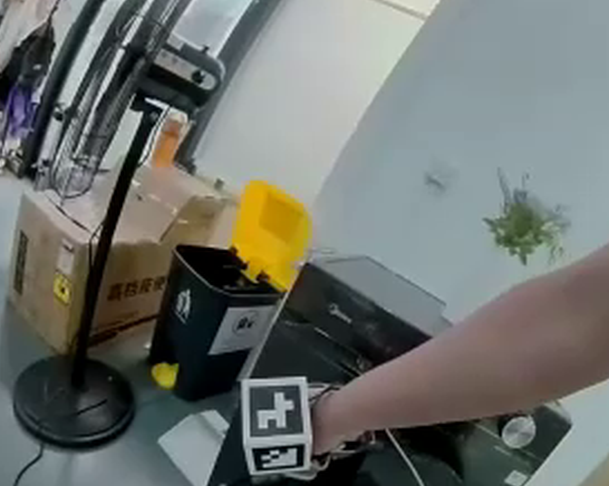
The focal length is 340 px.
distance from camera to the point at (395, 105) in cm? 129.4
camera to the machine near (351, 310) distance pls
(in cm) 56.2
Give me the depth of the point at (572, 451). (in cm) 91.4
Compute the depth of the point at (221, 181) in camera coordinates. (in cm) 191.9
If I'm looking through this camera, how far away is the point at (523, 56) in cm? 112.4
Which is the more distant of the point at (126, 282) and the point at (540, 210)? point at (126, 282)
From this vantage point, how far off is the point at (235, 424) in cm? 67.2
how far between the point at (540, 210) and the machine near (351, 310)
(in cm) 45.6
